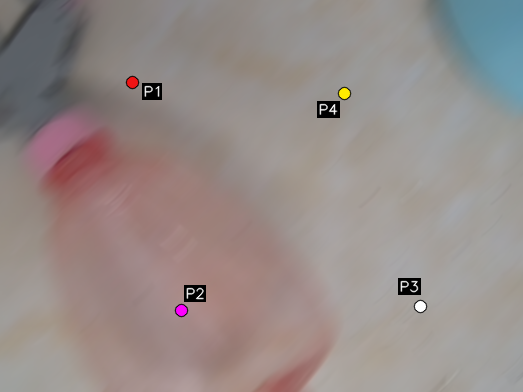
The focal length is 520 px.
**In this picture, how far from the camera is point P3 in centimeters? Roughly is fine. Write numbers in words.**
Twenty-nine centimetres.

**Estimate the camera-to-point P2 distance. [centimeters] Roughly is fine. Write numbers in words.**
Eighteen centimetres.

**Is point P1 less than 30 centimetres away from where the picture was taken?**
Yep.

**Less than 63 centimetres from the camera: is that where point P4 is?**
Yep.

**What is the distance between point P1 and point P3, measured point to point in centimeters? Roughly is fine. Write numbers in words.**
Nineteen centimetres.

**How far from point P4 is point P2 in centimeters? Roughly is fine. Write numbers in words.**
Fifteen centimetres.

